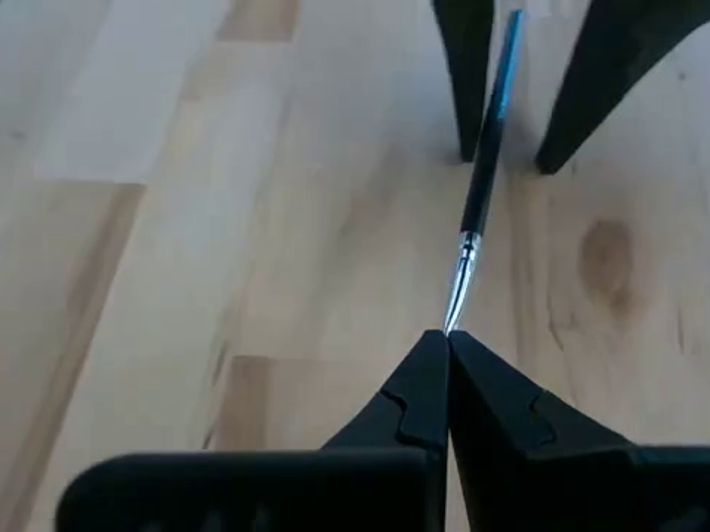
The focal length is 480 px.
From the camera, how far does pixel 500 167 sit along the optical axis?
16.0cm

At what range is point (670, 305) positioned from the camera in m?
0.13

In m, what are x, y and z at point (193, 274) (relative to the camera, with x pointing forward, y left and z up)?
(0.156, 0.050, -0.003)

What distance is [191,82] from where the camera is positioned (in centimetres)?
19.2

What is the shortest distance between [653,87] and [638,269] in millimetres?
77

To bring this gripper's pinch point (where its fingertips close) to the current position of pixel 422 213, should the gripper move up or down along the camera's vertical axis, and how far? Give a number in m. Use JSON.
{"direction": "up", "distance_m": 0.036}

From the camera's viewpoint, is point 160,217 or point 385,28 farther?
point 385,28

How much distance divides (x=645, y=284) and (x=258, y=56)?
16.4 cm

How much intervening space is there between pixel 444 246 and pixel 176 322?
0.09 m

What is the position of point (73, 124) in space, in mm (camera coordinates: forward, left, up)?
(189, 104, 52)

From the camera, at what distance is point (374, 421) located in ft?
0.21

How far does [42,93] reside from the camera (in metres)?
0.20

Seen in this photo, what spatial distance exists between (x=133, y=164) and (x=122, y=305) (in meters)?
0.05

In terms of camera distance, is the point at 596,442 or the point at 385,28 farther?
the point at 385,28

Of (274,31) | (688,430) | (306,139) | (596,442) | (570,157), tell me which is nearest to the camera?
(596,442)

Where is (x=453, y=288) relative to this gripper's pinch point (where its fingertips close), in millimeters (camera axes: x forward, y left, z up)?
(36, -8, 12)

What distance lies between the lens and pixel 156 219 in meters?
0.17

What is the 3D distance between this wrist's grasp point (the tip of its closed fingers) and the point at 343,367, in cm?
4.1

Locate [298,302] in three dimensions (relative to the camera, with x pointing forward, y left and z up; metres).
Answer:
(0.148, 0.017, -0.011)

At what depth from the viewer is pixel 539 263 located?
5.65 inches

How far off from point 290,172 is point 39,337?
0.300ft

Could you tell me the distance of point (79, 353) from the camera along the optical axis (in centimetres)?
15.0

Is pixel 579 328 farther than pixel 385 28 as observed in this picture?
No

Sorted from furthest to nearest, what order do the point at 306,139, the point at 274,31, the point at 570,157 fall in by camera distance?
the point at 274,31, the point at 306,139, the point at 570,157

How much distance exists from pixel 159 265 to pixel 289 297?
0.04 m

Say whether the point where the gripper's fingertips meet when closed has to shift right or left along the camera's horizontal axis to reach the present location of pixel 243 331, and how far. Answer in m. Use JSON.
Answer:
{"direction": "left", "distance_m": 0.055}

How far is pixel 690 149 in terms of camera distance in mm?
154
